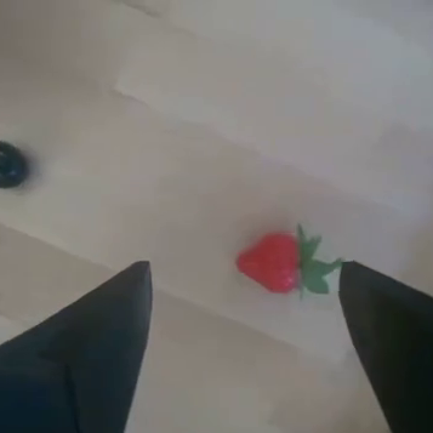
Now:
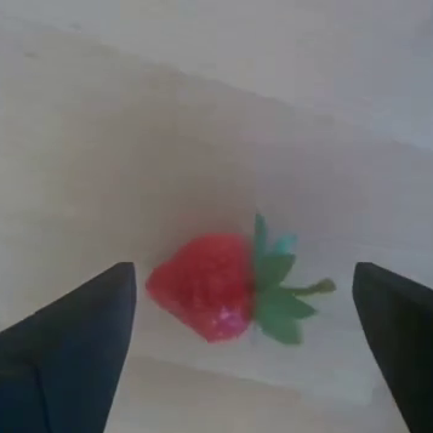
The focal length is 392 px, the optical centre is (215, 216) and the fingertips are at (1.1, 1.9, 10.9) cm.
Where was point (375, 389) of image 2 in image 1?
[347, 352]
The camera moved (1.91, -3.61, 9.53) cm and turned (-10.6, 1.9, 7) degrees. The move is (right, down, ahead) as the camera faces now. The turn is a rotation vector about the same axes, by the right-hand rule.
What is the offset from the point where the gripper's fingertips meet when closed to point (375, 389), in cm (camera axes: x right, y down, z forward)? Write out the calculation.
Match in image 1: (347, 352)
Lens distortion: small
With the camera's turn undone = (347, 352) rotated by (10.6, -1.9, -7) degrees = (338, 259)
Parallax in y = 259 - 389 = -130 px
Pixels from centre = 259 - 216 = 43 px
Depth = (focal length * move down - pixels from centre * move ahead) / parallax = (392 * (-3.61) - 43 * 9.53) / (-130) = (-1415.12 - 409.79) / (-130) = -1824.91 / (-130) = 14.0 cm
Right of the camera = (x - centre x) * depth / focal length = (375 - 215) * 14.0 / 392 = 5.7 cm
Down from the camera = (y - centre y) * depth / focal length = (389 - 216) * 14.0 / 392 = 6.2 cm
Offset = (right, down, depth) - fingertips = (5.7, 6.2, 14.0) - (1.1, 1.9, 10.9) = (4.6, 4.3, 3.1) cm
Between the fingers? no
